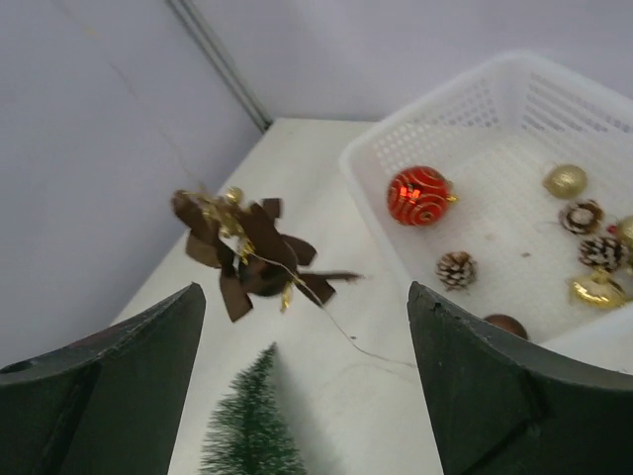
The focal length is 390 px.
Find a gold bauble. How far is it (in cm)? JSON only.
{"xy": [565, 179], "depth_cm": 41.6}
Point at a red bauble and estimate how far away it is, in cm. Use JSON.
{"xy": [417, 196], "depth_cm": 45.3}
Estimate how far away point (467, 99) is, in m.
0.50
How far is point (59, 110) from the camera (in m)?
0.63
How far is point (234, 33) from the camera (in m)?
0.73
